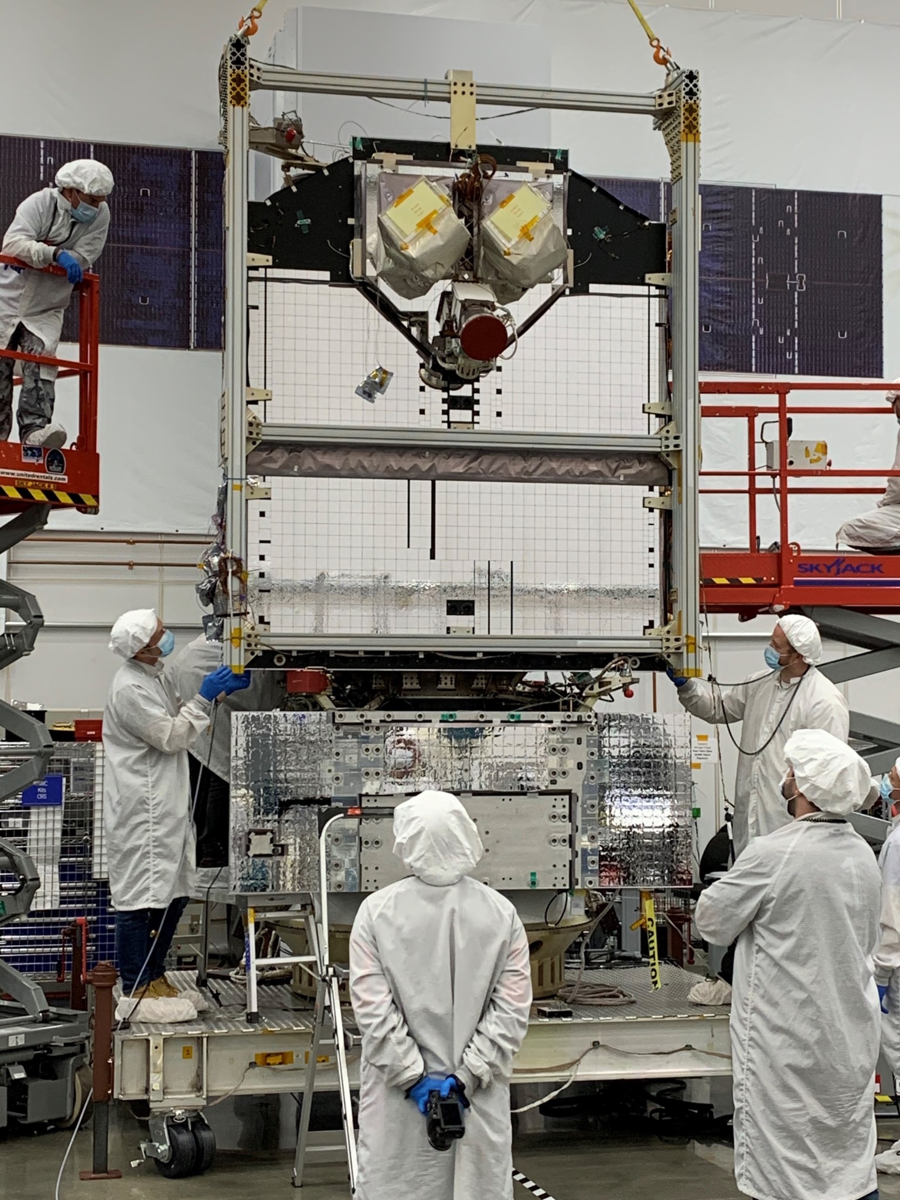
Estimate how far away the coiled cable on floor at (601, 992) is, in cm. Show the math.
Edges: (558, 991), (634, 999)
True size: about 36.3 cm
Size in the image = sqrt((634 - 558)^2 + (999 - 991)^2) = 76 px
Focal length: about 1430 px
Depth = focal length * true size / size in the image = 1430 * 36.3 / 76 = 683.0 cm
